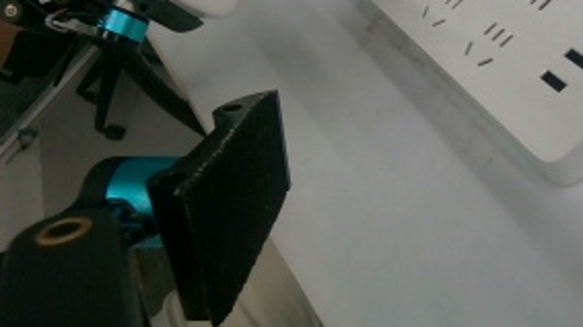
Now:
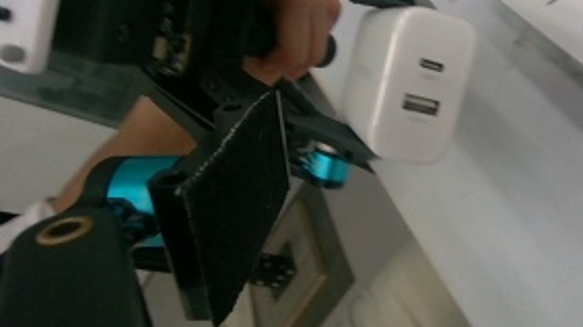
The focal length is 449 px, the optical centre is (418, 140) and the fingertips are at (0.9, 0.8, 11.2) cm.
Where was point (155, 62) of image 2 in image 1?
out of view
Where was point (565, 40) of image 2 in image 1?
[407, 25]
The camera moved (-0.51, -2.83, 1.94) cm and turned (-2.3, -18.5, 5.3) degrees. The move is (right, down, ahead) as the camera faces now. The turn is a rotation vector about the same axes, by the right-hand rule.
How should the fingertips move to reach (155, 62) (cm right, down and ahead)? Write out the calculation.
In image 1: out of view, so can't triangulate
Depth ≈ 18.1 cm
Right of the camera = (x − centre x) × depth ÷ focal length = (155 − 418) × 18.1 ÷ 449 = -10.6 cm
Down from the camera = (y − centre y) × depth ÷ focal length = (62 − 140) × 18.1 ÷ 449 = -3.1 cm
From the fingertips = (right, down, depth) − fingertips = (-10.6, -3.1, 18.1) − (0.9, 0.8, 11.2) = (-11.5, -3.9, 6.9) cm
Between the fingers? no
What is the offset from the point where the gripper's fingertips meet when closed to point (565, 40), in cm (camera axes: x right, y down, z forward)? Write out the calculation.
In image 1: (407, 25)
Lens distortion: small
With the camera's turn undone = (407, 25) rotated by (2.3, 18.5, -5.3) degrees = (544, -5)
Parallax in y = -5 − 40 = -45 px
Pixels from centre = -5 − 140 = -145 px
Depth = (focal length × move down − pixels from centre × move ahead) ÷ parallax = (449 × (-2.83) − (-145) × 1.94) ÷ (-45) = (-1270.67 − (-281.3)) ÷ (-45) = -989.37 ÷ (-45) = 22.0 cm
Right of the camera = (x − centre x) × depth ÷ focal length = (565 − 418) × 22.0 ÷ 449 = 7.2 cm
Down from the camera = (y − centre y) × depth ÷ focal length = (40 − 140) × 22.0 ÷ 449 = -4.9 cm
From the fingertips = (right, down, depth) − fingertips = (7.2, -4.9, 22.0) − (0.9, 0.8, 11.2) = (6.3, -5.7, 10.8) cm
Between the fingers? no
